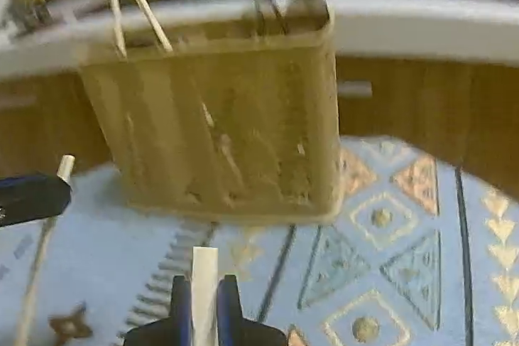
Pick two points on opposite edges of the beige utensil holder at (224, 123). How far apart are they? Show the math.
True size ≈ 15.6 cm
Opposite edges: (205, 22), (216, 219)
Apparent size = sqrt((216 - 205)^2 + (219 - 22)^2) = 197 px
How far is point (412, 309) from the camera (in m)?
0.240
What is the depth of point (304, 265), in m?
0.291
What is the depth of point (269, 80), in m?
0.259
